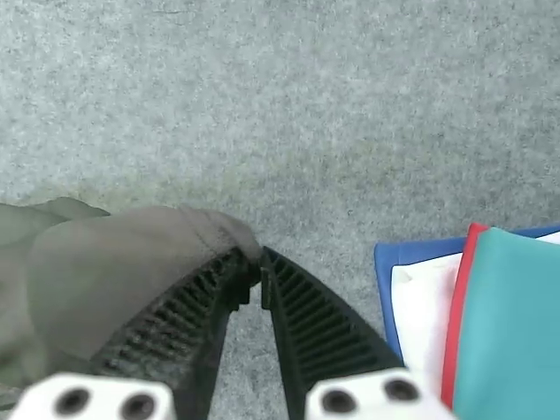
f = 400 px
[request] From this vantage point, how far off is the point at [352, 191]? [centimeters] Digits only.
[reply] 25.9
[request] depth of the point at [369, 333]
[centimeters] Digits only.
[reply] 9.5
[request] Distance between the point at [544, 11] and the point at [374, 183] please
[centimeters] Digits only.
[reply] 16.4
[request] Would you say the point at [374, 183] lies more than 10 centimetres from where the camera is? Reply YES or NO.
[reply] YES.
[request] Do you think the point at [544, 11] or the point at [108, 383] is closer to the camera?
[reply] point at [108, 383]
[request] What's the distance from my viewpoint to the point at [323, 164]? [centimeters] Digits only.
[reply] 26.3
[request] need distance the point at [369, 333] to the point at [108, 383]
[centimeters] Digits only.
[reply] 5.7
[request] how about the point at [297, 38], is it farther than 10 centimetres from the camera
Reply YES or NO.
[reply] YES.
